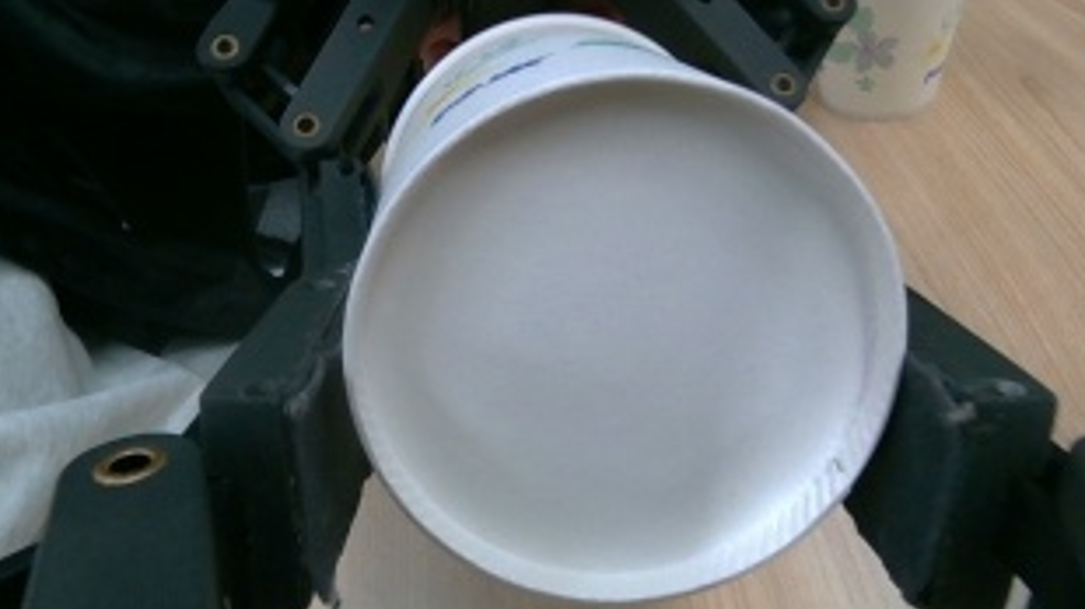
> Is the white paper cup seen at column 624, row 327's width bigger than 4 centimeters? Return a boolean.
true
